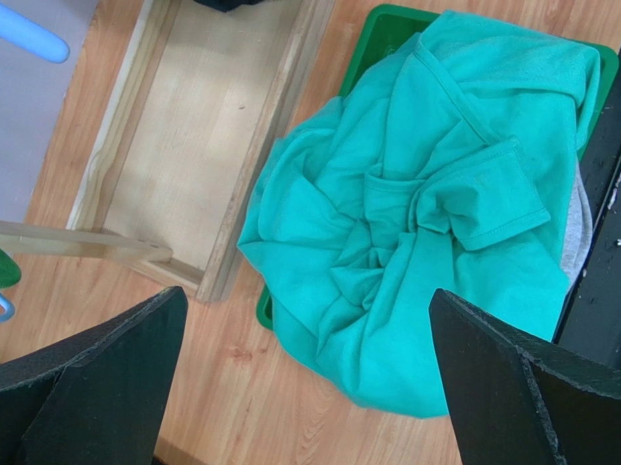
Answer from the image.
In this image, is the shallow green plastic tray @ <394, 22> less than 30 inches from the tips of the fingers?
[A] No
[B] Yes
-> B
